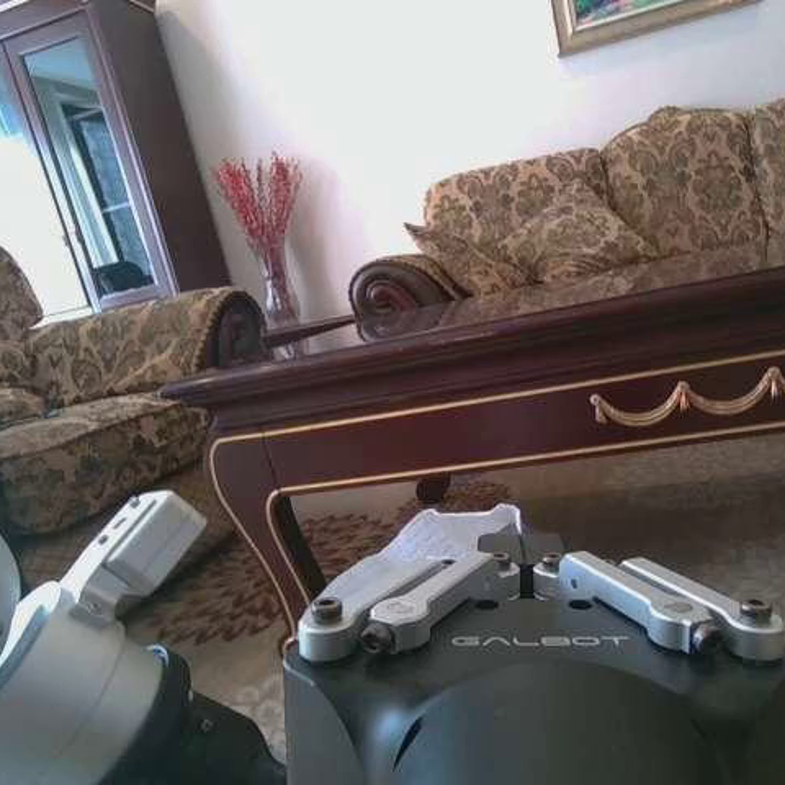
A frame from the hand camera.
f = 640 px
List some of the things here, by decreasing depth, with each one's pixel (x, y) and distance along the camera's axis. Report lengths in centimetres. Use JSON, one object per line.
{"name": "glass vase", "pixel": [282, 306], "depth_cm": 297.8}
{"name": "red decorative branch", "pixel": [264, 201], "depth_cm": 292.9}
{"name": "patterned throw pillow", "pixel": [578, 234], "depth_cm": 227.8}
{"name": "patterned throw pillow", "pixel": [478, 272], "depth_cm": 214.2}

